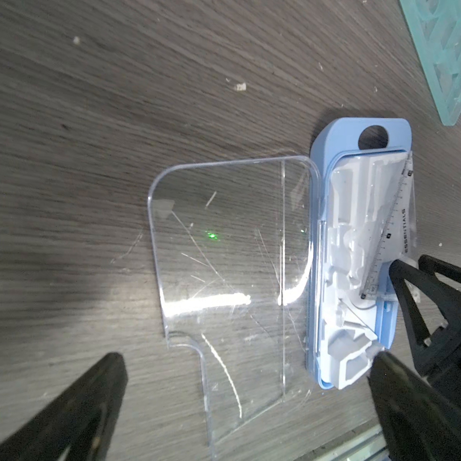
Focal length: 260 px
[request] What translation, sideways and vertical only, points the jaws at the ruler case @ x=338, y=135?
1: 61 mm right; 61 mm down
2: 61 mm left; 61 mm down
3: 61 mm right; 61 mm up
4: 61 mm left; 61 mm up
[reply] 3: 61 mm right; 61 mm up
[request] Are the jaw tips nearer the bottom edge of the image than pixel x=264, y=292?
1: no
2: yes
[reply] 2: yes
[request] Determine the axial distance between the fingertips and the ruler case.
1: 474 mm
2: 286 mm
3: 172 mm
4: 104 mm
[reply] 4: 104 mm
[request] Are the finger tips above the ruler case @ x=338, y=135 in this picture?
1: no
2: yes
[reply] 1: no
